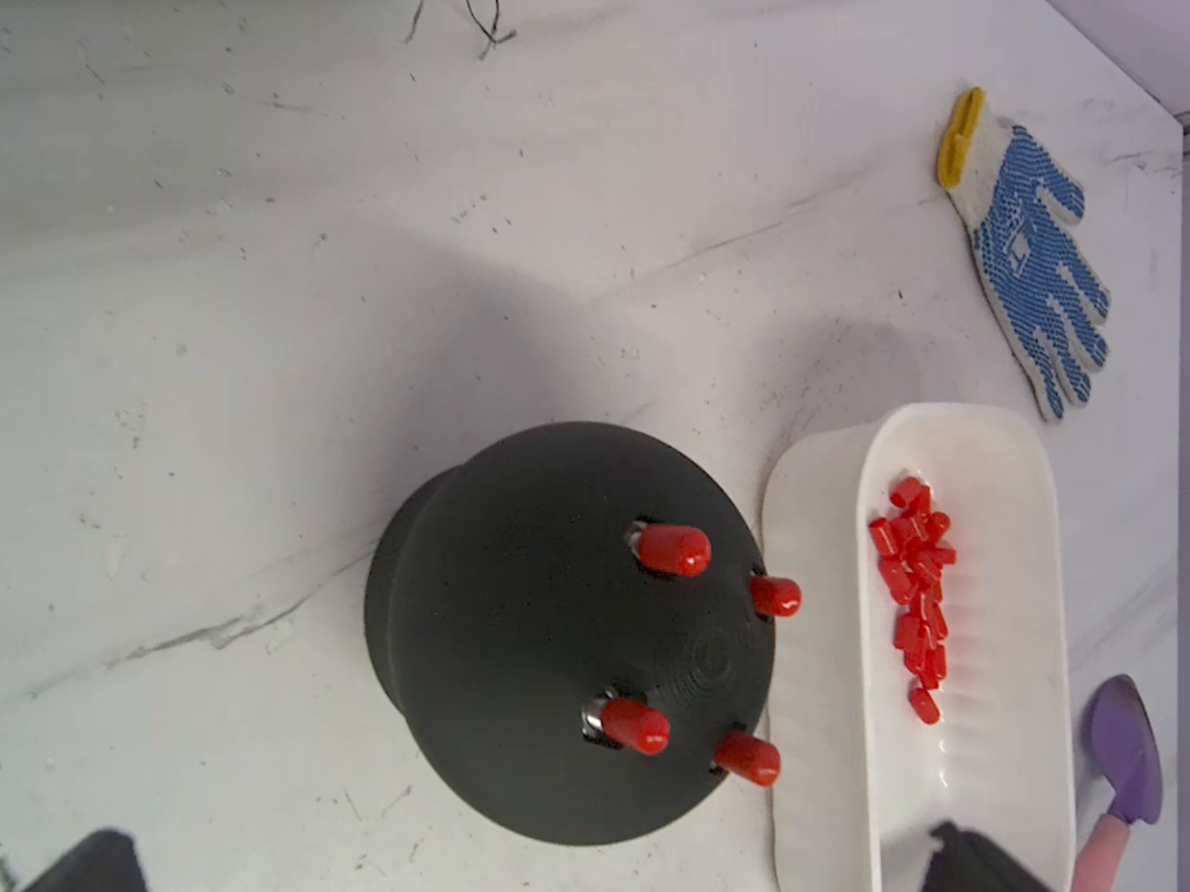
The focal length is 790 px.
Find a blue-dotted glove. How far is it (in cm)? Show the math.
Location: (1016, 196)
Edges: (974, 90), (1091, 388)
Apparent size = sqrt((1091 - 974)^2 + (388 - 90)^2) = 320 px
Real size: about 21.8 cm
Depth = focal length * real size / apparent size = 790 * 21.8 / 320 = 53.8 cm
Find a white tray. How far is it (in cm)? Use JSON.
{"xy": [860, 736], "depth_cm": 31.8}
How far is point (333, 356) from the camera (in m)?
0.276
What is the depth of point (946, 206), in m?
0.487
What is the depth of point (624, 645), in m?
0.195
